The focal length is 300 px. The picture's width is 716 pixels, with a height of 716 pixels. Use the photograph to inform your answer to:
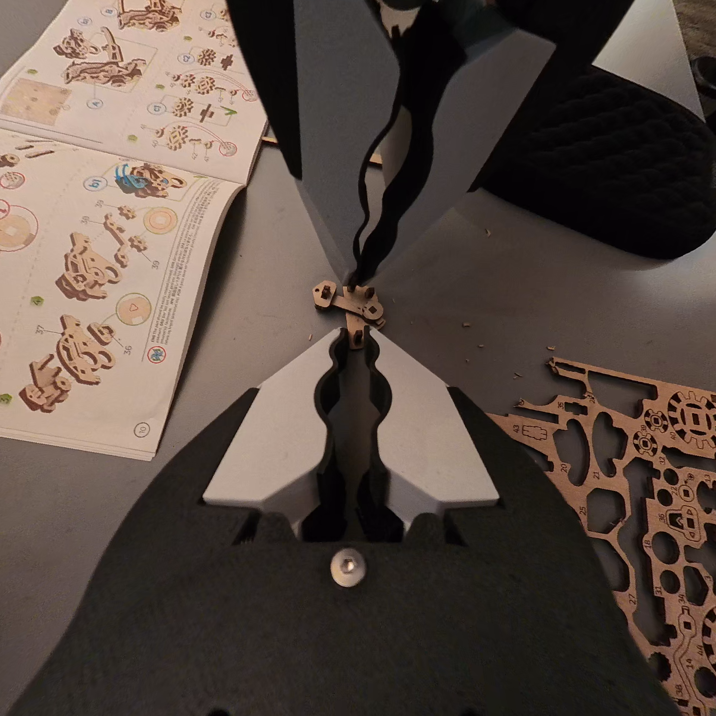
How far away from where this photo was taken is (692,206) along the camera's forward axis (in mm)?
184

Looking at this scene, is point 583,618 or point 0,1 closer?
point 583,618

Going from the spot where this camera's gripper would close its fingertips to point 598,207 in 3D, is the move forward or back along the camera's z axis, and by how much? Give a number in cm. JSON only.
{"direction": "forward", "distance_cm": 2.8}

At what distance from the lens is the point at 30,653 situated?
0.108m

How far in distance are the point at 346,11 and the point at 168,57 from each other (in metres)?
0.207

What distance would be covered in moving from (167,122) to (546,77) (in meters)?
0.196

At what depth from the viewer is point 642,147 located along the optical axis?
193 mm

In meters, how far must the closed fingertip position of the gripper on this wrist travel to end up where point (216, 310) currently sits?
0.071

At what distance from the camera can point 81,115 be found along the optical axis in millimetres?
167

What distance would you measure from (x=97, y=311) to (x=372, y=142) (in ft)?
0.450

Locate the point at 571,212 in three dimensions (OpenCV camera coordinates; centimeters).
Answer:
(13.2, -9.0, 18.5)

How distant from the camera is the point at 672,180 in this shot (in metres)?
0.188

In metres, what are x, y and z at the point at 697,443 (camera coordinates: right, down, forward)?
(0.176, 0.045, 0.156)

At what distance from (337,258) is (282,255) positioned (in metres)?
0.050

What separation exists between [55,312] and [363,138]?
15.0 centimetres

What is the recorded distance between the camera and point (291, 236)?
0.549 feet

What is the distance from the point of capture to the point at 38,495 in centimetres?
12.1

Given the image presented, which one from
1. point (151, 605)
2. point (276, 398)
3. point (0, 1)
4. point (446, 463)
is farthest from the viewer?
point (0, 1)

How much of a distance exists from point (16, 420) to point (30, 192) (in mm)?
104

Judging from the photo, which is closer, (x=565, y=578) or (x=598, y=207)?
(x=565, y=578)

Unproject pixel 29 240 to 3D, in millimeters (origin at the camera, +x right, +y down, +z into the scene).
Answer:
(-148, -53, 135)

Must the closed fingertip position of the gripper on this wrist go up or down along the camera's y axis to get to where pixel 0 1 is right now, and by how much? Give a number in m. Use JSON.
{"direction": "up", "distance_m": 0.205}

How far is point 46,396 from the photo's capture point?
12.9 cm

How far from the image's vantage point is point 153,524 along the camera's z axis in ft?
0.198

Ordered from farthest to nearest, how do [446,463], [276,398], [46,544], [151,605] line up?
[46,544]
[276,398]
[446,463]
[151,605]

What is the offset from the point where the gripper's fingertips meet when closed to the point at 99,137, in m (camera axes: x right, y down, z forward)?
(-0.142, -0.107, 0.013)
